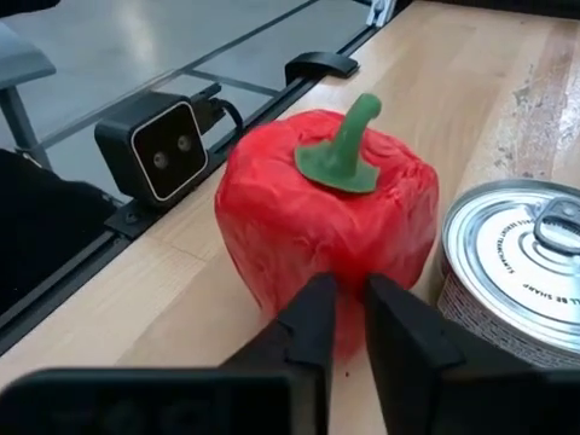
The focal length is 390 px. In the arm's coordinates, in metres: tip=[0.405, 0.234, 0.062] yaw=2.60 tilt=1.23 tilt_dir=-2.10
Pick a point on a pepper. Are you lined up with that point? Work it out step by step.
Pepper: pixel (295, 218)
Going straight down, the gripper lands at: (346, 286)
Error right in the image ~ -0.013 m
Error up in the image ~ 0.004 m
Image right, in the arm's axes = (cos(yaw), sin(yaw)) = (cos(2.60), sin(2.60)) = (-0.857, 0.516)
Image up, in the arm's axes = (-sin(yaw), cos(yaw)) = (-0.516, -0.857)
Move = error right * image right + error up * image up = -0.013 * (-0.857, 0.516) + 0.004 * (-0.516, -0.857) = (0.009, -0.010) m
Target = tip + move = (0.405, 0.234) + (0.009, -0.010) = (0.414, 0.224) m
Length of the move = sqrt(0.009**2 + (-0.010)**2) = 0.013 m
Lined up (within 0.02 m)? 0.013 < 0.02, so yes
